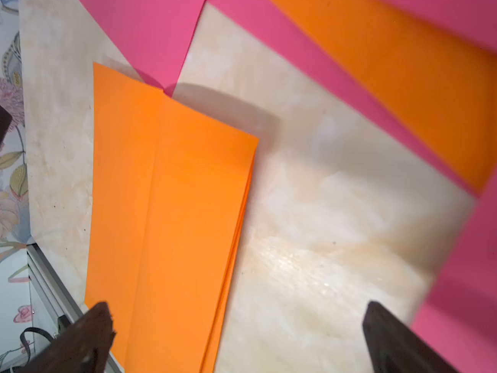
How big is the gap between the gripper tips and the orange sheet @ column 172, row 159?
Around 12.0 cm to the orange sheet @ column 172, row 159.

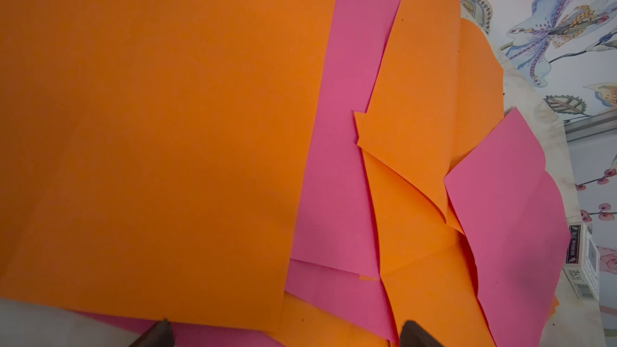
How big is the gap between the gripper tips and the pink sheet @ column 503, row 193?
Around 27.9 cm to the pink sheet @ column 503, row 193.

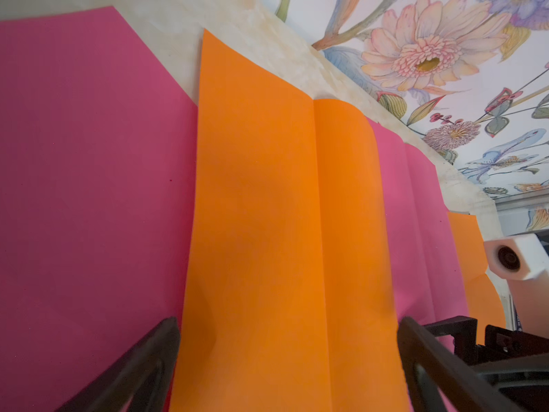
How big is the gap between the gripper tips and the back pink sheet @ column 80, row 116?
Around 12.4 cm to the back pink sheet @ column 80, row 116.

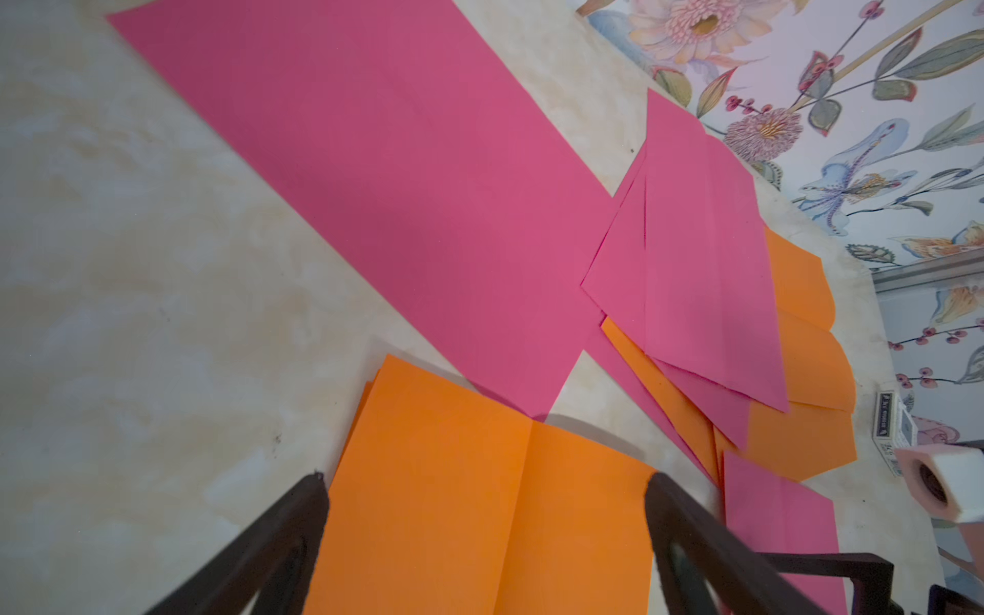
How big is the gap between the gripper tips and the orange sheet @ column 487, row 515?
Around 10.5 cm to the orange sheet @ column 487, row 515.

